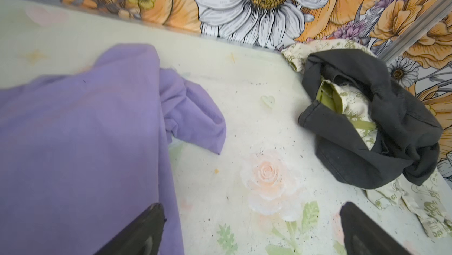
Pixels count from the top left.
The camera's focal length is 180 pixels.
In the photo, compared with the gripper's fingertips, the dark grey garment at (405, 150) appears higher.
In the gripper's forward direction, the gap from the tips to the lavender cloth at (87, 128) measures 10.5 cm.
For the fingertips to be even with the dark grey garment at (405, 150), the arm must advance 22.4 cm.
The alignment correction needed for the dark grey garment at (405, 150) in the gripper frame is 30.3 cm right and 14.0 cm down.
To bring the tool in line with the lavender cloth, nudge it left.
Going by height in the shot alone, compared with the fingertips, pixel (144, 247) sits lower.
